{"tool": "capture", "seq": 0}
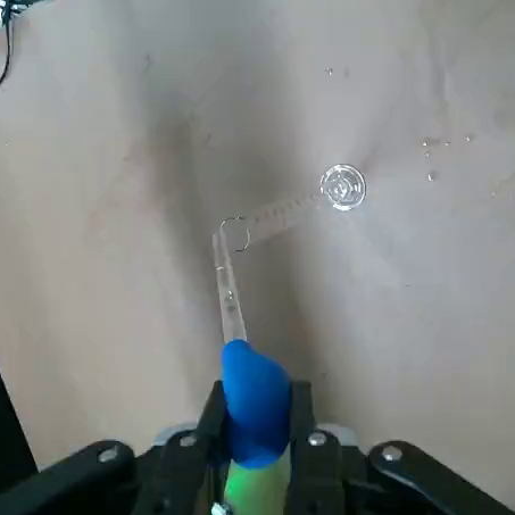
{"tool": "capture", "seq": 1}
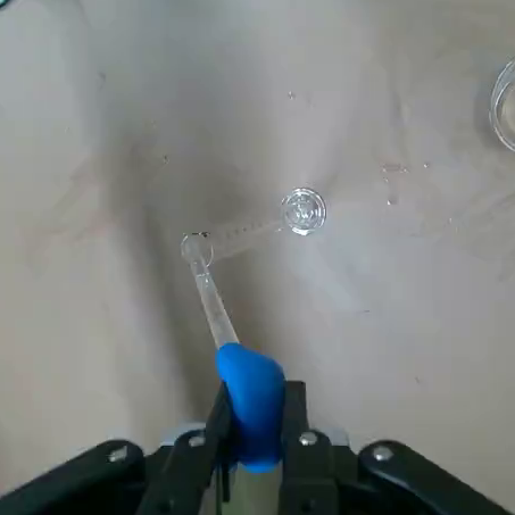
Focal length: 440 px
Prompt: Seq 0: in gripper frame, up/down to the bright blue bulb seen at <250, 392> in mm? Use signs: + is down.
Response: -13

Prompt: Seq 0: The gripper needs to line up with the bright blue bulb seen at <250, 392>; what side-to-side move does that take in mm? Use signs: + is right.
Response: -3

